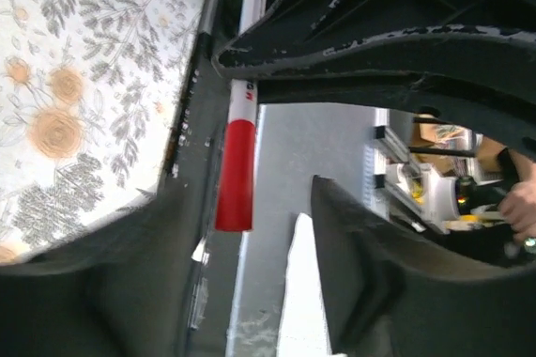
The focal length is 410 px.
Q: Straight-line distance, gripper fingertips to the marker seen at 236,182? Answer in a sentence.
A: From the end effector fingertips to the marker seen at 236,182 it is 0.6 inches.
